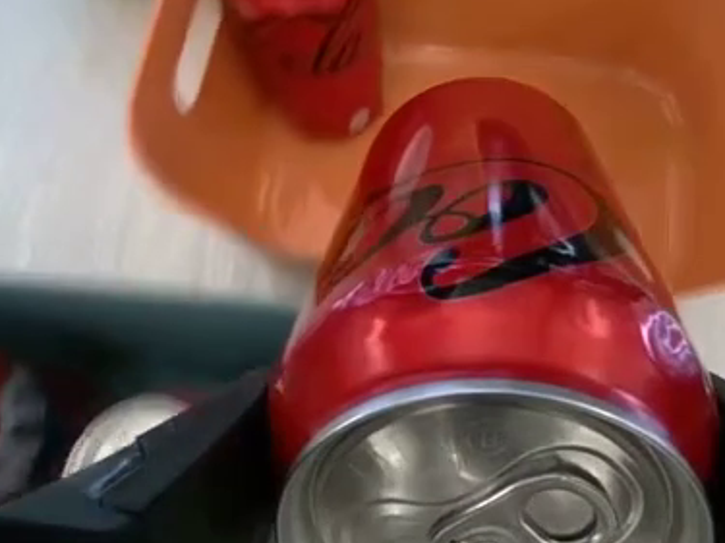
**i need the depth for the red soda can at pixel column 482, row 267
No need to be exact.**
Approx. 0.08 m.

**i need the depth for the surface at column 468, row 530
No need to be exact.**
Approx. 0.08 m.

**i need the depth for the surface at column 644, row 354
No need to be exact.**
Approx. 0.08 m.

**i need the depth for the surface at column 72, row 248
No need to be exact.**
Approx. 0.38 m.

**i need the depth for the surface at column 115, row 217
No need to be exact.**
Approx. 0.39 m.

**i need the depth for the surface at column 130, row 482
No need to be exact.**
Approx. 0.07 m.

